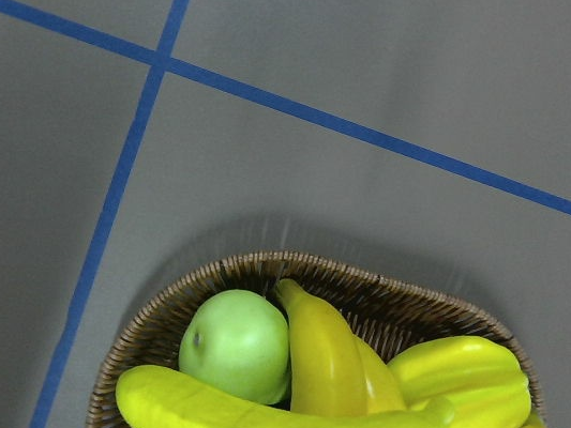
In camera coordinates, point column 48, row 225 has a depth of 0.33 meters.
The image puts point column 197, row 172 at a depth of 0.34 meters.
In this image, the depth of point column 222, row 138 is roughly 0.34 meters.
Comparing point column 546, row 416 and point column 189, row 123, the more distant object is point column 546, row 416.
